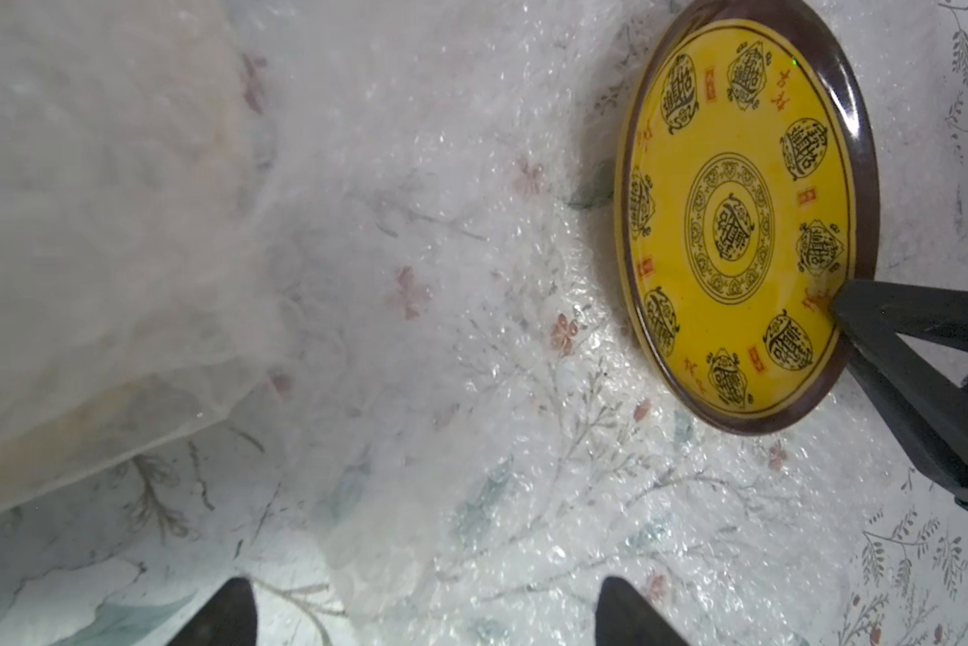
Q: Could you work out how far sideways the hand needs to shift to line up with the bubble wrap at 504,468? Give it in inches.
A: Right by 0.9 in
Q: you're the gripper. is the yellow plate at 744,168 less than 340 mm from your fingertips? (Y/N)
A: Y
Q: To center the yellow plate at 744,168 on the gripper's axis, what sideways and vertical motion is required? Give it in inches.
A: Right by 4.8 in / up by 2.3 in
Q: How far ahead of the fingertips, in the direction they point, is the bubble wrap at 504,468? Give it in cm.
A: Roughly 5.2 cm
